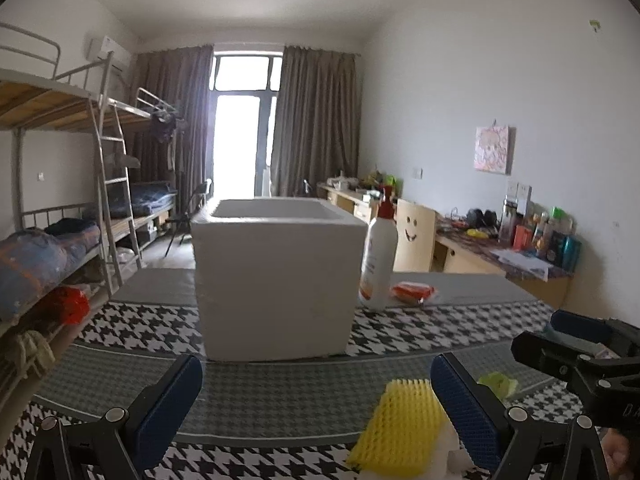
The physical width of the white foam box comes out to 164 millimetres.
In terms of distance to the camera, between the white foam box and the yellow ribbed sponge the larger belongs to the white foam box.
